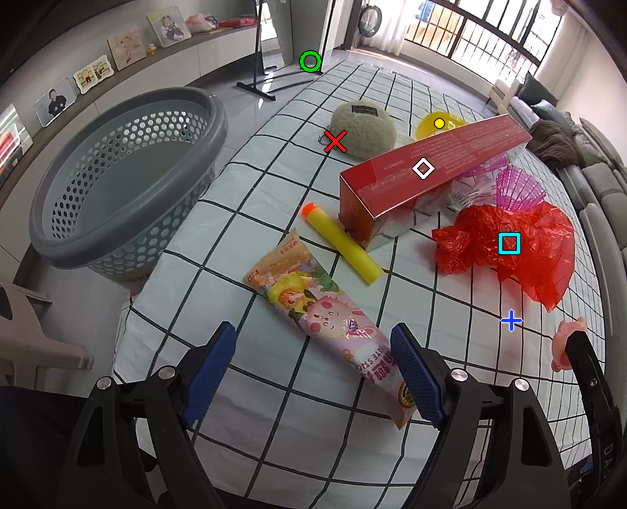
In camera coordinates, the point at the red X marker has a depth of 20.8 cm.
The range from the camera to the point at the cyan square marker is 13.4 cm.
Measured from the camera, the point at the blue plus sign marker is 15.9 cm away.
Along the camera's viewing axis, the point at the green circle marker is 137.3 cm out.
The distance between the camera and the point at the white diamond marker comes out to 12.7 cm.
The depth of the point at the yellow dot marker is 19.1 cm.
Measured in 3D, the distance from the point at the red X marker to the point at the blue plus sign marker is 23.7 cm.
